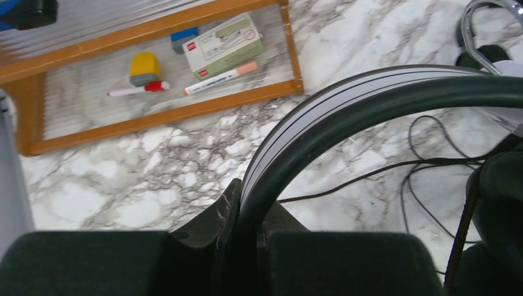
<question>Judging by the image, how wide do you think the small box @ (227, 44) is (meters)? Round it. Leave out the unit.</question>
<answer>0.06</answer>
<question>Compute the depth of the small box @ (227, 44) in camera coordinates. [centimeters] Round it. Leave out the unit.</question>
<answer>38</answer>
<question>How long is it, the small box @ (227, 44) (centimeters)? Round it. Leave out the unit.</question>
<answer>11</answer>
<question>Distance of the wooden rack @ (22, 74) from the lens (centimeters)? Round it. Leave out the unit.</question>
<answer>32</answer>
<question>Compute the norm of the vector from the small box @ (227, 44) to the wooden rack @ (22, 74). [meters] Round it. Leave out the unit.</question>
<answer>0.25</answer>
